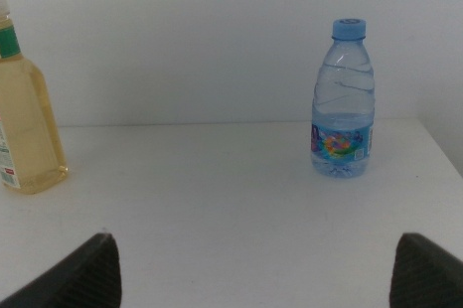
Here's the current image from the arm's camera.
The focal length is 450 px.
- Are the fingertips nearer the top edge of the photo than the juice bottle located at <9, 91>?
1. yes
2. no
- 2.
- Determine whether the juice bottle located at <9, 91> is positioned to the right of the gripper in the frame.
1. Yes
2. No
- 2.
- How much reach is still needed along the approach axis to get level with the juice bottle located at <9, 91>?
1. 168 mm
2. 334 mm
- 2.
